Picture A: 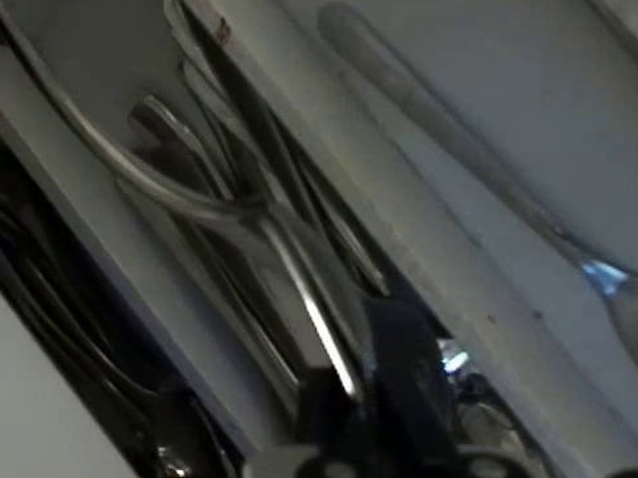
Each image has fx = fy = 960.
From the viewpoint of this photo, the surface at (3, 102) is 309 mm away.
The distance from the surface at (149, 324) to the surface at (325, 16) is 108 mm.
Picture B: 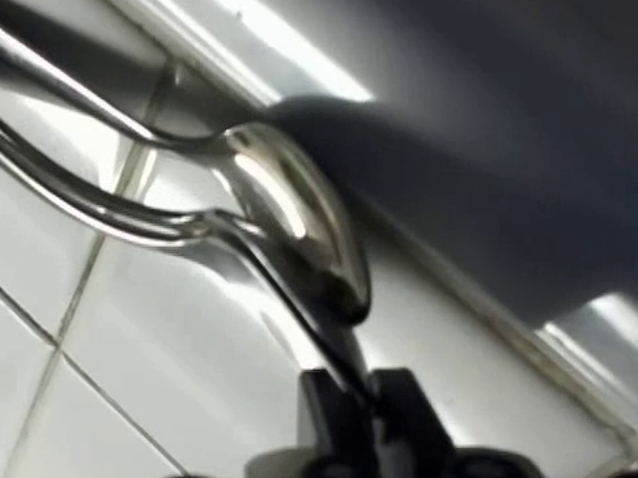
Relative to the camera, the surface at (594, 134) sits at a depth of 160 mm.
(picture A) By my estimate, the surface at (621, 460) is 266 mm from the camera.
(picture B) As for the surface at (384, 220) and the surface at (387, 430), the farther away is the surface at (384, 220).
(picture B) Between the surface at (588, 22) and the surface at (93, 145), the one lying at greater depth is the surface at (93, 145).
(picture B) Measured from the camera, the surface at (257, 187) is 177 mm away.
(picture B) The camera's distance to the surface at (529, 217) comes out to 163 mm.
